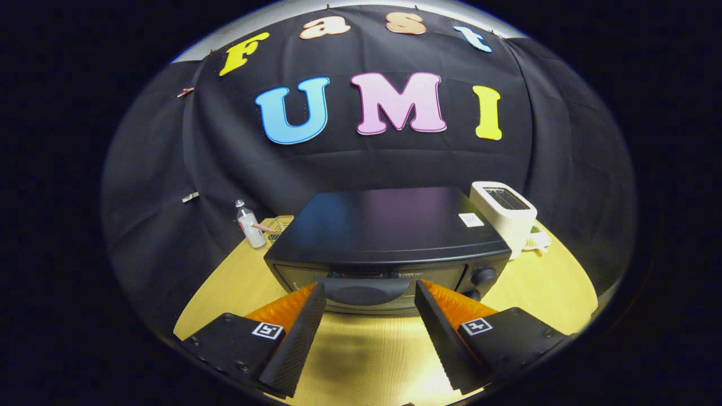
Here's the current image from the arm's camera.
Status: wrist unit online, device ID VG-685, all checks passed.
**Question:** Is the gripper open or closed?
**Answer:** The gripper is open.

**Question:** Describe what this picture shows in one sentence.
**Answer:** A fisheye view shows a black oven on a light wooden table, with a white object and a small bottle nearby and colorful letters on a black curtain behind.

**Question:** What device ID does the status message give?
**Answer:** The device ID is VG-685.

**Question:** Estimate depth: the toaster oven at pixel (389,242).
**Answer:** about 22.3 cm

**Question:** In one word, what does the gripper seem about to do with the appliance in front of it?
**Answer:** Opening

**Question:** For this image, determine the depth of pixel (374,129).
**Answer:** about 62.8 cm

